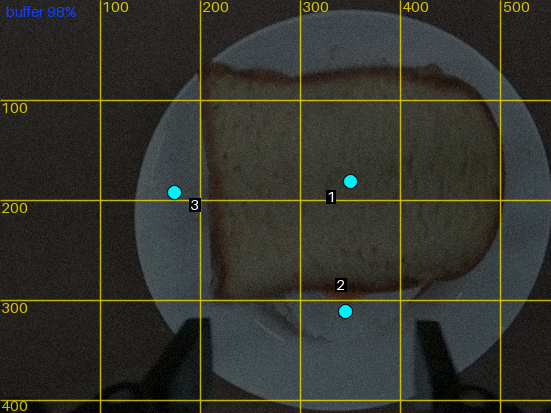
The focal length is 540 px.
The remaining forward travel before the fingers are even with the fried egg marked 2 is 12.9 centimetres.
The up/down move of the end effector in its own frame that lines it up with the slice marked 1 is 3.6 centimetres up.
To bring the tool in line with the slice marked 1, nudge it right.
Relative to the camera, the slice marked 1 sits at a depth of 25.2 centimetres.
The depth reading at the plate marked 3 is 27.7 centimetres.
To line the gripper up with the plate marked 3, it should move 8.0 centimetres left and 2.6 centimetres up.
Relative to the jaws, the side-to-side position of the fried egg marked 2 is 0.9 centimetres right.
